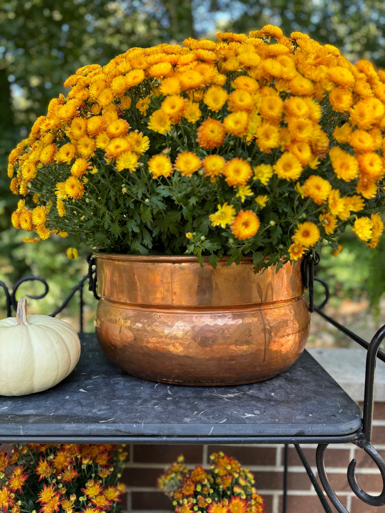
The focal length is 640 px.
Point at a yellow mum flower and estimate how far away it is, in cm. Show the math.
Position in the image: (344, 164)
Edge pixels: (332, 147), (354, 178)
Size in the image = √((354 - 332)² + (178 - 147)²) = 38 px
Physical size ≈ 5.2 cm
Depth = focal length · physical size / size in the image = 640 · 5.2 / 38 = 87.6 cm
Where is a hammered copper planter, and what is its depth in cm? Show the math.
Position in the image: (199, 319)
Edge pixels: (98, 310), (307, 328)
Size in the image = √((307 - 98)² + (328 - 310)²) = 210 px
Physical size ≈ 34.1 cm
Depth = focal length · physical size / size in the image = 640 · 34.1 / 210 = 103.9 cm
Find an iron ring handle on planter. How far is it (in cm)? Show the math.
Position in the image: (309, 275)
Edge pixels: (309, 252), (310, 311)
Size in the image = √((310 - 309)² + (311 - 252)²) = 59 px
Physical size ≈ 10.5 cm
Depth = focal length · physical size / size in the image = 640 · 10.5 / 59 = 113.9 cm
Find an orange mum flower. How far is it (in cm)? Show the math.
Position in the image: (211, 134)
Edge pixels: (206, 147), (215, 119)
Size in the image = √((215 - 206)² + (147 - 119)²) = 29 px
Physical size ≈ 4.2 cm
Depth = focal length · physical size / size in the image = 640 · 4.2 / 29 = 92.7 cm
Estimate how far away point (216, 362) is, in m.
1.023
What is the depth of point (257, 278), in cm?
102.7
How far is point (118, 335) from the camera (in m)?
1.071
